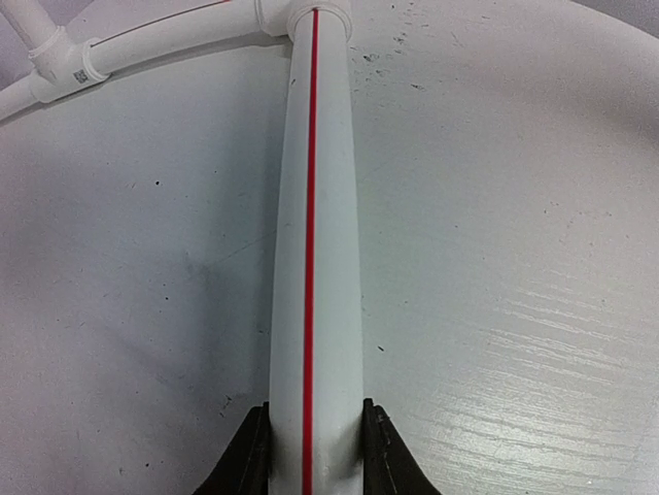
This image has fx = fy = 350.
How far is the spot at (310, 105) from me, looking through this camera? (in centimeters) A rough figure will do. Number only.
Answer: 12
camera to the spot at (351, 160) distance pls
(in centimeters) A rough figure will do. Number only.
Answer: 12
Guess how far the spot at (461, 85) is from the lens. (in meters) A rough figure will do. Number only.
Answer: 0.15
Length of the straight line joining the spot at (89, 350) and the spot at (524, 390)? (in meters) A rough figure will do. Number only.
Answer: 0.16
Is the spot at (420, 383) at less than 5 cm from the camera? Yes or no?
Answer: No.
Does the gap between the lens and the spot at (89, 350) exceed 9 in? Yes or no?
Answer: No.
